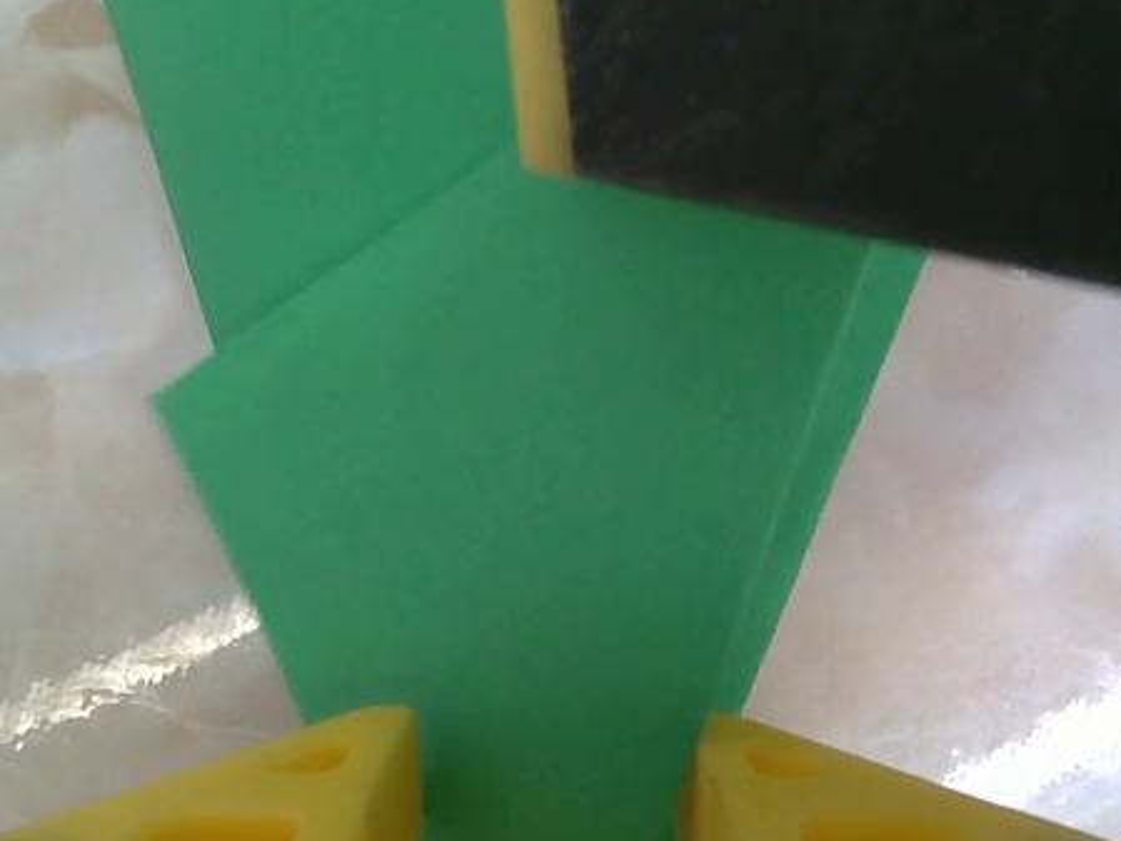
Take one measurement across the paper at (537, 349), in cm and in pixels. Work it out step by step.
Actual size ≈ 9.4 cm
Opposite edges: (165, 421), (916, 277)
Apparent size = √((916 − 165)² + (421 − 277)²) = 765 px
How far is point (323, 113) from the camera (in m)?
0.118
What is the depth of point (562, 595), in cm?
10.1
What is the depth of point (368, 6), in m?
0.119
